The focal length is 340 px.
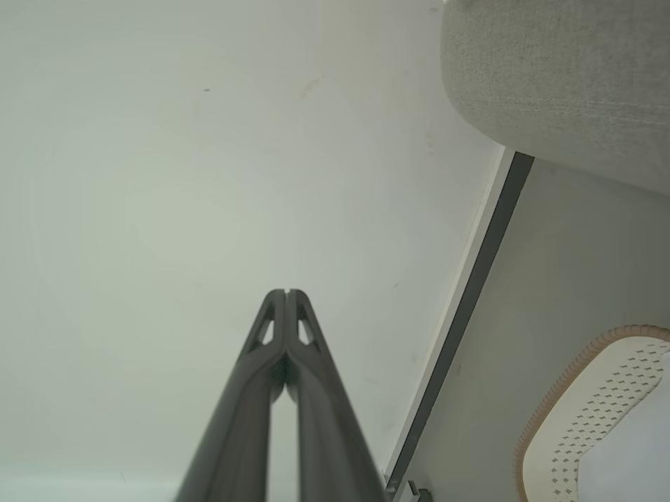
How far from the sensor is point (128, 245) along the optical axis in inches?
24.11

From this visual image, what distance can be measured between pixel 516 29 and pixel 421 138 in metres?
0.394

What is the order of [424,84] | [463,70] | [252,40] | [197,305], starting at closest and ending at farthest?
[463,70] < [252,40] < [424,84] < [197,305]

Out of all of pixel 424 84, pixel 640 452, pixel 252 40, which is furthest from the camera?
pixel 424 84

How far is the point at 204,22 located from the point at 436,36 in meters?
0.355

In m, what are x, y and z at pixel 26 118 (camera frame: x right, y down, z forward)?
(-0.497, -0.219, 0.498)

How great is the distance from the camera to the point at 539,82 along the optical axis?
0.239m

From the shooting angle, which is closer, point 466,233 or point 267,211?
point 267,211

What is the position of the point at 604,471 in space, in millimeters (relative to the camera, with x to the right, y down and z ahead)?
(341, 279, 434)

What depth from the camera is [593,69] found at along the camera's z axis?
7.83 inches

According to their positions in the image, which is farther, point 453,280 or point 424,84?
point 453,280

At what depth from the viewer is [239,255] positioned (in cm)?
65.9

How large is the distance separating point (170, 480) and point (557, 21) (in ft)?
4.012

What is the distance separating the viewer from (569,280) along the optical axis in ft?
1.940

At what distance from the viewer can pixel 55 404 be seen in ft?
2.390

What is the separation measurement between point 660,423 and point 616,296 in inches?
6.95

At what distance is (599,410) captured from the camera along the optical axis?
429 millimetres

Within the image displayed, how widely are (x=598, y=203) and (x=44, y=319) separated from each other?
3.402 feet

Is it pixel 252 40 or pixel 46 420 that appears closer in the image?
pixel 252 40

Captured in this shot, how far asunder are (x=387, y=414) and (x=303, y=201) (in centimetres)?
64.2

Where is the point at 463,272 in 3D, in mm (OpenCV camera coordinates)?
(268, 48, 757)

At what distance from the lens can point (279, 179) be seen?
61.4 centimetres

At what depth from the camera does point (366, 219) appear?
67.7 centimetres
